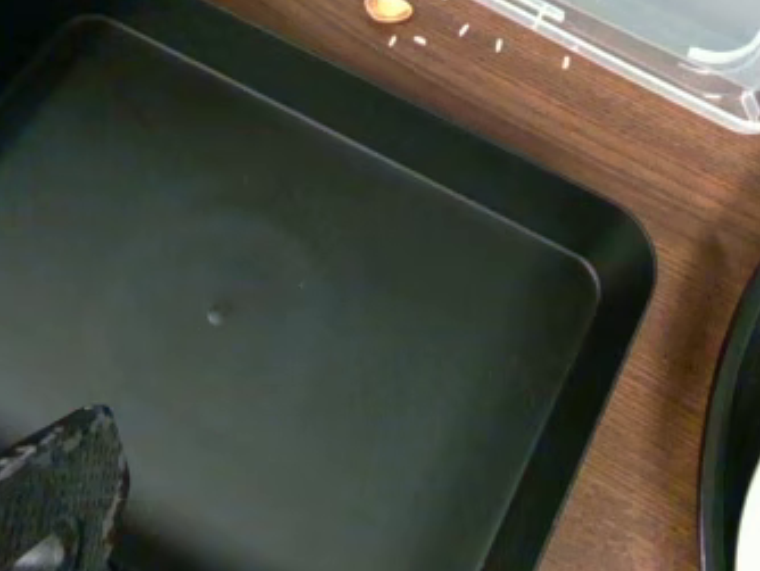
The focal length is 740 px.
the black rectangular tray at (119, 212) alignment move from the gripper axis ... left: 14.1 centimetres, down: 6.2 centimetres
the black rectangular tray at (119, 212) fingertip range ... 23.4 centimetres
